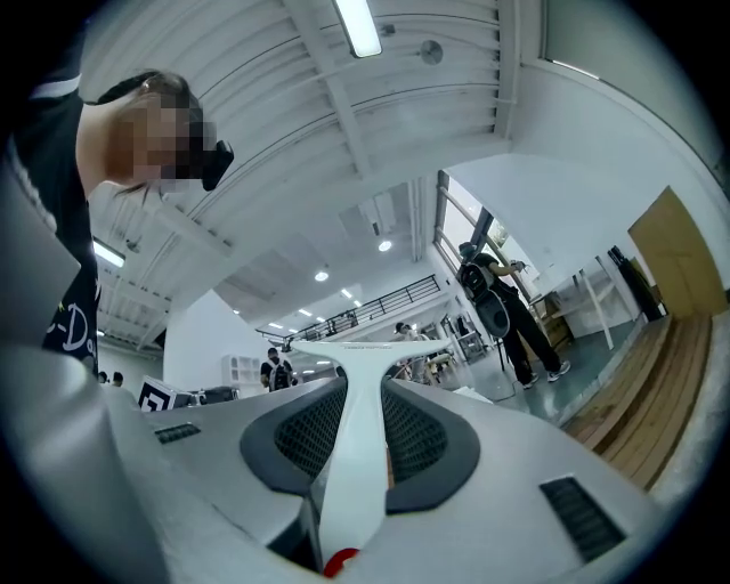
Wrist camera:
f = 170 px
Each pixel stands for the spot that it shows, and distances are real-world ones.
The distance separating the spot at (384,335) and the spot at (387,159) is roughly 6.44 meters.
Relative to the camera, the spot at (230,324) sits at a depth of 3.66 meters.
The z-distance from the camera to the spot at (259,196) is 1.47 meters.
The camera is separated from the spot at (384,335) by 7.02 meters.
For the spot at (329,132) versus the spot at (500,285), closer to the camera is the spot at (329,132).
